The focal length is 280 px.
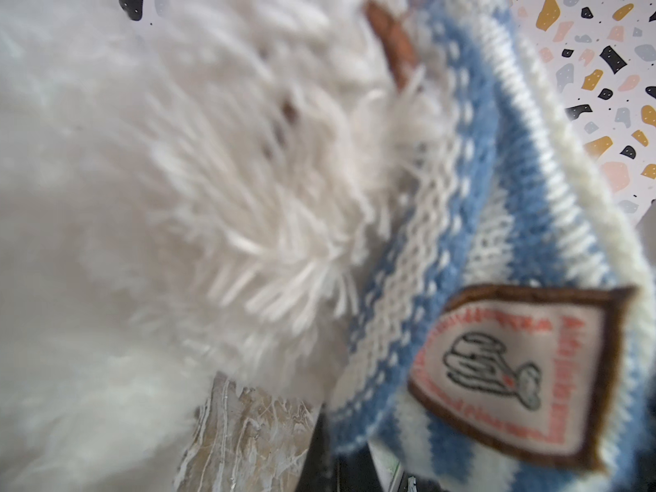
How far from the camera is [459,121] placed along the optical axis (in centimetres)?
5.2

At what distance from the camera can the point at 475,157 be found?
0.051m

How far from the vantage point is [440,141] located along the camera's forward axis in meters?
0.051

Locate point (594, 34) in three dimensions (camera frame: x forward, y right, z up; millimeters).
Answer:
(566, 544, 403)

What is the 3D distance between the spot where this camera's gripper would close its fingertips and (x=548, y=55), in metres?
0.815

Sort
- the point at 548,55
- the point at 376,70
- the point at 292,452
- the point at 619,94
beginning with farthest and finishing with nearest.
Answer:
the point at 548,55 → the point at 619,94 → the point at 292,452 → the point at 376,70

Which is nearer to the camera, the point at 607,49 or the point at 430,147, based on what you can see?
the point at 430,147

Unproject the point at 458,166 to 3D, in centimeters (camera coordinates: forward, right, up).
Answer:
(5.1, 2.4, 1.4)

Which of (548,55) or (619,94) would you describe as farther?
(548,55)

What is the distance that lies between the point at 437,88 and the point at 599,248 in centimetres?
4.1

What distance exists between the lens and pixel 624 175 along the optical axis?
0.534 meters

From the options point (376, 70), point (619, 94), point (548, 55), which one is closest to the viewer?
point (376, 70)

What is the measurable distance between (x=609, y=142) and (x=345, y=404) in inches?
30.63

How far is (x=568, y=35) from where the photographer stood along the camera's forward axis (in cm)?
58.3

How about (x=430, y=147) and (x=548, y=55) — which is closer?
(x=430, y=147)

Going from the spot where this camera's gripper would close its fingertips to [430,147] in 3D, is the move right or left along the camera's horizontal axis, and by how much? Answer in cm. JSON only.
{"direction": "right", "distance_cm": 1.7}

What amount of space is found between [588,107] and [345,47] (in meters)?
0.778

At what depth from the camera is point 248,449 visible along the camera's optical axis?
0.240 metres

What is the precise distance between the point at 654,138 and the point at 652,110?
5.2 centimetres

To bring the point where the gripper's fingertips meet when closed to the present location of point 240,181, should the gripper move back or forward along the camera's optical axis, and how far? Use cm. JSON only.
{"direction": "back", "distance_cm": 3.9}

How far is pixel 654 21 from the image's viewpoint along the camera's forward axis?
0.531m

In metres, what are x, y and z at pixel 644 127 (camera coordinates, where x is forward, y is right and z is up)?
(0.526, 0.615, 0.214)

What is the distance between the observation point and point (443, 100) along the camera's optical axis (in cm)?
5.2

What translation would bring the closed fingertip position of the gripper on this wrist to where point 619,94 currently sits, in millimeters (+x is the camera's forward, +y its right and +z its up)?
(454, 579, 337)

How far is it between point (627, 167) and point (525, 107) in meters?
0.744

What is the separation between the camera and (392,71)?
5.1cm

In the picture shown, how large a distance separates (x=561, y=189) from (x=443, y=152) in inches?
0.92
